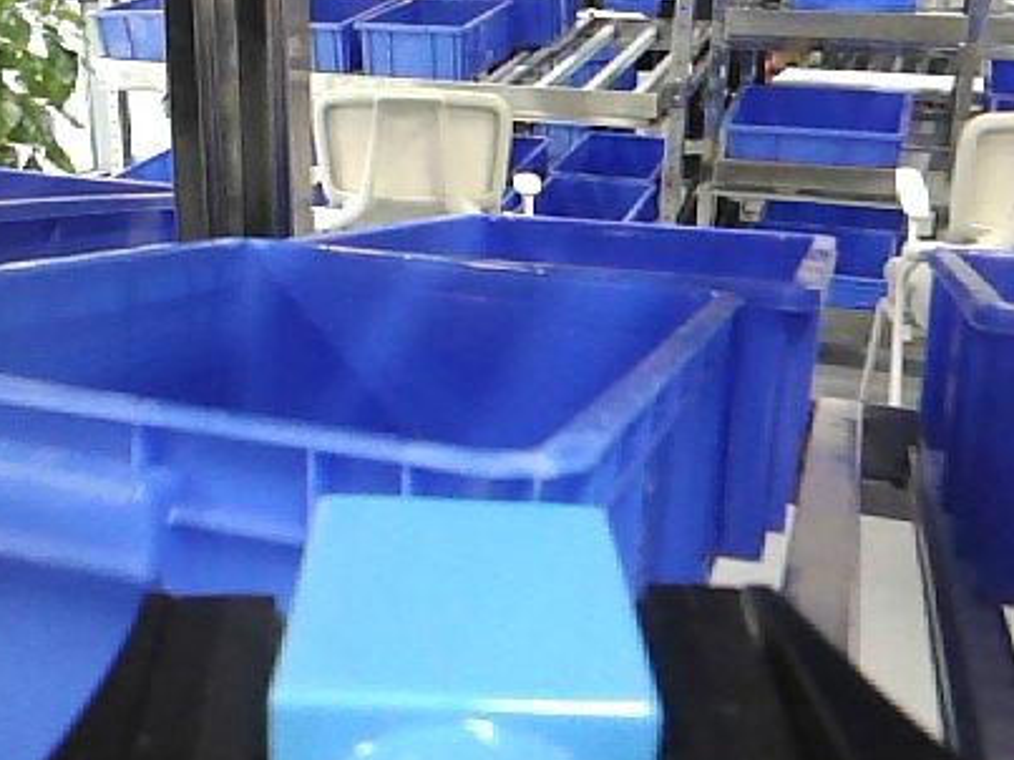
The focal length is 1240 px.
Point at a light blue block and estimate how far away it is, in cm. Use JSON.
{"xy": [459, 736], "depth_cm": 9.3}
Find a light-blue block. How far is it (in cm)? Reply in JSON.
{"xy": [459, 622], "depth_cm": 10.2}
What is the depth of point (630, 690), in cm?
9.6
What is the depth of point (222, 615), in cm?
11.0
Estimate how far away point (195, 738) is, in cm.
9.3
